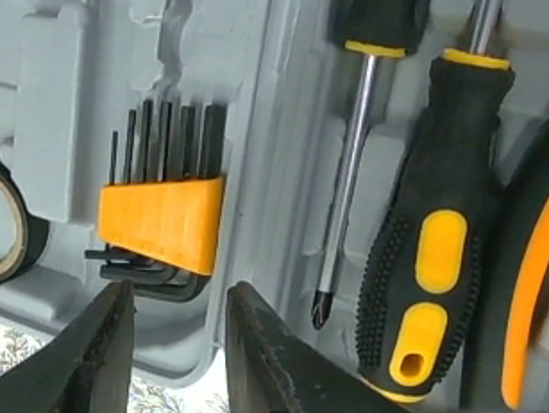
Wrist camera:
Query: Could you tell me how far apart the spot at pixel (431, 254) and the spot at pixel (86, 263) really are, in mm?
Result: Approx. 113 mm.
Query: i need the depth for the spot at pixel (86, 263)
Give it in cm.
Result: Approx. 22.2 cm.
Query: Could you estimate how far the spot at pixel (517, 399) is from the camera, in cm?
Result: Approx. 17.2 cm.
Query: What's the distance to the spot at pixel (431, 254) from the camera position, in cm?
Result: Approx. 16.3 cm.
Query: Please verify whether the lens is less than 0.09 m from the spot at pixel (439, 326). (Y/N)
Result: N.
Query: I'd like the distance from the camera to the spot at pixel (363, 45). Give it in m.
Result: Approx. 0.167 m.
